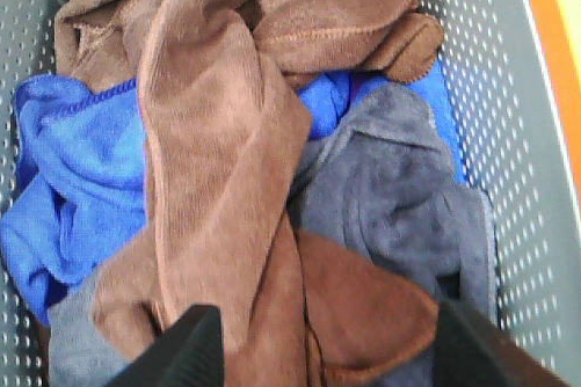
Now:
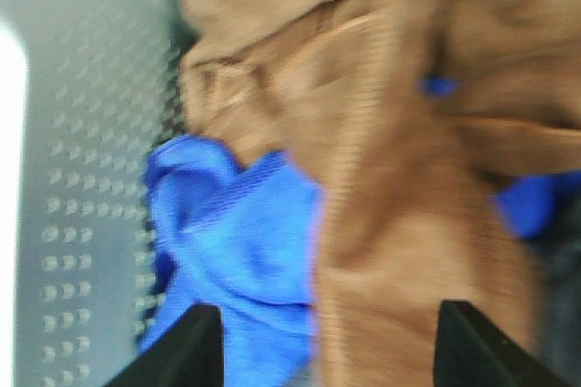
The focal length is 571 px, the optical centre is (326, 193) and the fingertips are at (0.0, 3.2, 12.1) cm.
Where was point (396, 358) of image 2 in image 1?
[200, 171]
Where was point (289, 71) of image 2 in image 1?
[135, 6]
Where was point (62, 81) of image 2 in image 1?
out of view
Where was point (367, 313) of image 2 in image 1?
[179, 137]
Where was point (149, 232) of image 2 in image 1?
[14, 147]
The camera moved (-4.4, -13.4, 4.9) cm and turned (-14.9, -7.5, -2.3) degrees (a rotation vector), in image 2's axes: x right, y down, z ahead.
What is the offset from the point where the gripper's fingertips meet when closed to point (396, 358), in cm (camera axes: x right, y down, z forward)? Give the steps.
Match in image 1: (200, 171)
Lens distortion: small
With the camera's turn undone = (200, 171) rotated by (14.9, 7.5, 2.3) degrees = (277, 15)
Disparity in y = 15 - 358 = -343 px
Pixels from centre = 15 - 193 = -178 px
Depth = (focal length * move down - pixels from centre * move ahead) / disparity = (571 * (-13.4) - (-178) * 4.9) / (-343) = (-7651.4 - (-872.2)) / (-343) = -6779.2 / (-343) = 19.8 cm
Right of the camera = (x - centre x) * depth / focal length = (396 - 326) * 19.8 / 571 = 2.4 cm
Down from the camera = (y - centre y) * depth / focal length = (358 - 193) * 19.8 / 571 = 5.7 cm
From the fingertips = (right, down, depth) - fingertips = (2.4, 5.7, 19.8) - (0.0, 3.2, 12.1) = (2.4, 2.5, 7.7) cm
Between the fingers? no
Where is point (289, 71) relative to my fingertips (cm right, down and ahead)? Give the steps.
Match in image 1: (135, 6)
Lens distortion: small
With the camera's turn undone = (135, 6) rotated by (14.9, 7.5, 2.3) degrees = (208, -175)
Disparity in y = -175 - 71 = -246 px
Pixels from centre = -175 - 193 = -368 px
Depth = (focal length * move down - pixels from centre * move ahead) / disparity = (571 * (-13.4) - (-368) * 4.9) / (-246) = (-7651.4 - (-1803.2)) / (-246) = -5848.2 / (-246) = 23.8 cm
Right of the camera = (x - centre x) * depth / focal length = (289 - 326) * 23.8 / 571 = -1.5 cm
Down from the camera = (y - centre y) * depth / focal length = (71 - 193) * 23.8 / 571 = -5.1 cm
From the fingertips = (right, down, depth) - fingertips = (-1.5, -5.1, 23.8) - (0.0, 3.2, 12.1) = (-1.5, -8.3, 11.7) cm
Between the fingers? no
